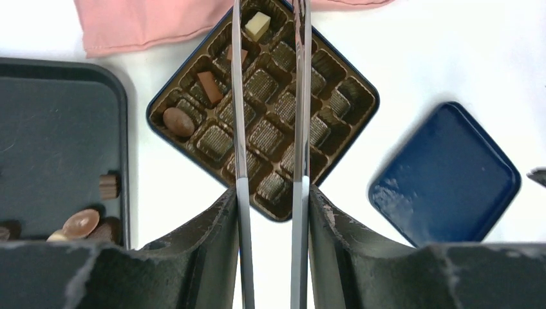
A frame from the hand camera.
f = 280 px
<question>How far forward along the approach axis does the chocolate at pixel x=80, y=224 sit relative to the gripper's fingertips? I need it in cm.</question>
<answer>I'd say 4.7 cm.</answer>
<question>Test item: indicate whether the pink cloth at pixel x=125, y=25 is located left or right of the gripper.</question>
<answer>Hmm, left.</answer>
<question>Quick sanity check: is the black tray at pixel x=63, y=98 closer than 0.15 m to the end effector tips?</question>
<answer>no</answer>
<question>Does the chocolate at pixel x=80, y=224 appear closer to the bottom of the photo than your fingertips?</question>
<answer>Yes.</answer>
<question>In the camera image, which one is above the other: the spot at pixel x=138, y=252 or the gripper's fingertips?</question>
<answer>In the camera image, the gripper's fingertips are above the spot at pixel x=138, y=252.</answer>
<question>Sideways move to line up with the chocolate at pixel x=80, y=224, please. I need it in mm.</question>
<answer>It's 202 mm left.</answer>
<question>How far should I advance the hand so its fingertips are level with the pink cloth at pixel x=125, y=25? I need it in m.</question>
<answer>Approximately 0.199 m.</answer>
